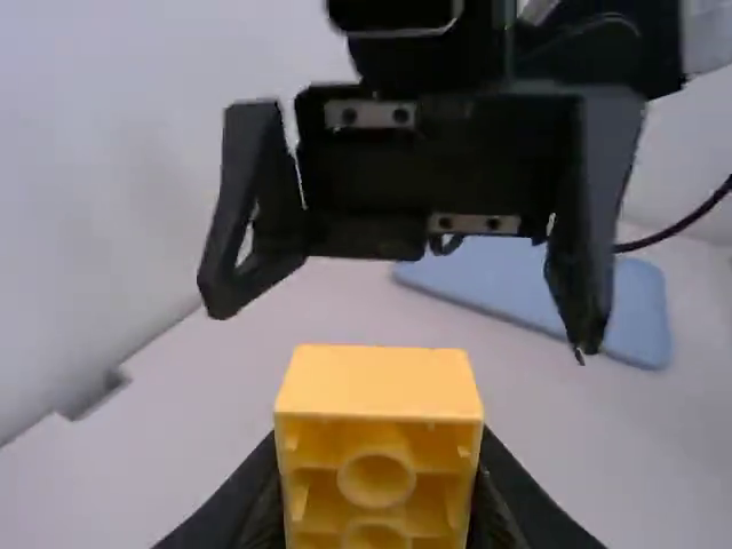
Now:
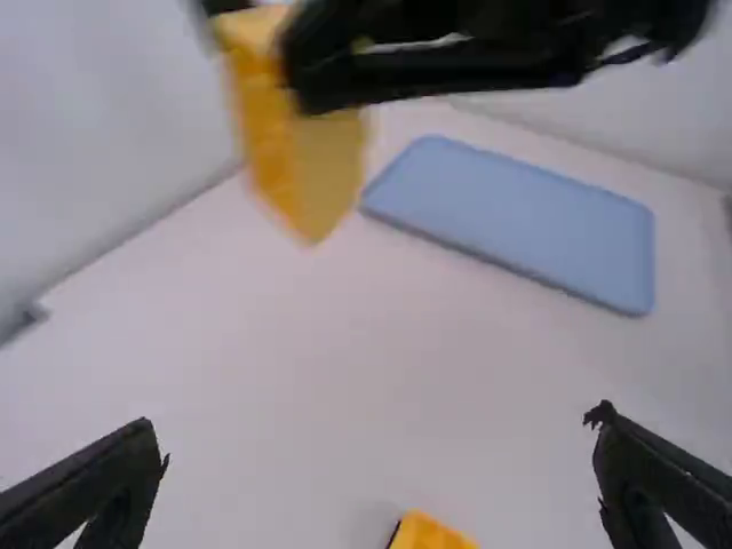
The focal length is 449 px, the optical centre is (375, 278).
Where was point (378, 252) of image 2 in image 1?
[409, 315]
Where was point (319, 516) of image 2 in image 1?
out of view
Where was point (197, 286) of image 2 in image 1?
[252, 348]
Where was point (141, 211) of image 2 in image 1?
hidden
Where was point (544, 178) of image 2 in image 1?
hidden
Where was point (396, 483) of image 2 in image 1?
hidden
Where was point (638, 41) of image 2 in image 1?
moved
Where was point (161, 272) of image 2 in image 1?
[220, 336]
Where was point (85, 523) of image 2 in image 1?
on the gripper
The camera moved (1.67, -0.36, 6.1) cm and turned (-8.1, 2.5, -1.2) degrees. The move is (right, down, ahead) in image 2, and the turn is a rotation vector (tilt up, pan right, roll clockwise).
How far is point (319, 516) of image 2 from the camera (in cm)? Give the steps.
Same point in image 1: out of view, so can't triangulate
Depth by eye: about 31.2 cm
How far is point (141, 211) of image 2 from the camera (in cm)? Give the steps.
Same point in image 1: hidden, so can't triangulate
Depth by eye: about 52.5 cm
